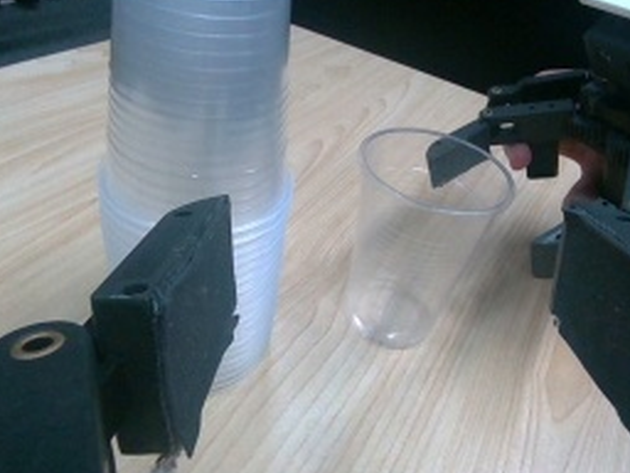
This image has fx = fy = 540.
Please verify whether the lens is less than 40 cm from the spot at (212, 75). (Y/N)
Answer:
Y
Please tell me the depth of the spot at (604, 190) as seen from the camera. Measure in cm. A rough figure will do.
Answer:
26 cm
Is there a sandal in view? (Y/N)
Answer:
N
Give the pixel coordinates of a single cup. It may not be in the frame, in which case answer n/a.
Answer:
(422, 240)
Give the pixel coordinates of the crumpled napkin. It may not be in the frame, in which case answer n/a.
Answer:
n/a
